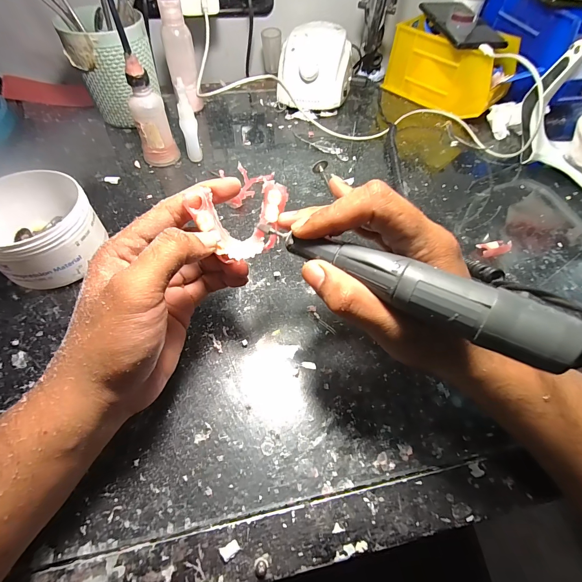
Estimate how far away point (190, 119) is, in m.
0.36
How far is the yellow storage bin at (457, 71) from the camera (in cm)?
48.1
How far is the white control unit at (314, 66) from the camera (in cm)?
47.2
